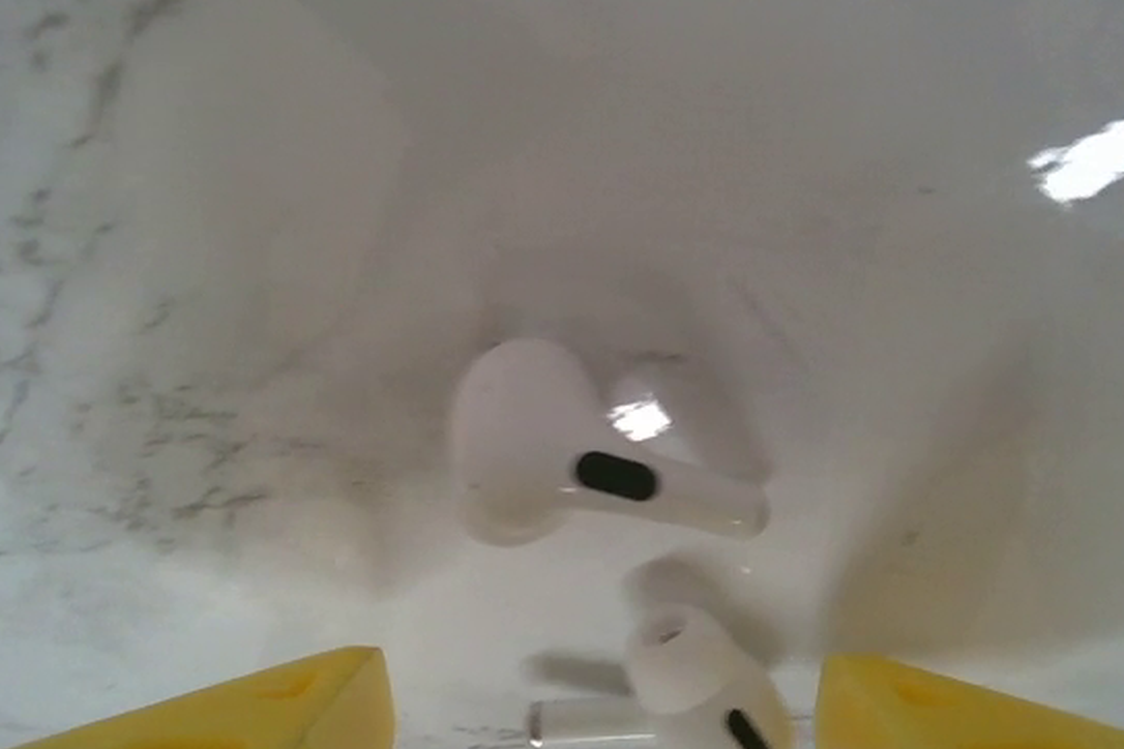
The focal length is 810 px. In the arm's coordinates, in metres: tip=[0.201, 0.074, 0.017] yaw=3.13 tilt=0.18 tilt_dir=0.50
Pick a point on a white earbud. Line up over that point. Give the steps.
White earbud: pixel (708, 702)
Spot straight below the gripper: (618, 646)
Gap right in the picture ≈ 0.011 m
Gap up in the picture ≈ 0.000 m
Picture right, in the arm's axes = (cos(yaw), sin(yaw)) = (cos(3.13), sin(3.13)) = (-1.000, 0.012)
Picture up, in the arm's axes = (-sin(yaw), cos(yaw)) = (-0.012, -1.000)
Move = gap right · picture right + gap up · picture up = 0.011 · (-1.000, 0.012) + 0.000 · (-0.012, -1.000) = (-0.011, 0.000) m
Goal = tip + move = (0.201, 0.074) + (-0.011, 0.000) = (0.190, 0.074) m
Distance to move = √((-0.011)² + 0.000²) = 0.011 m
Lined up before moving (within 0.02 m)? 0.011 < 0.02, so yes
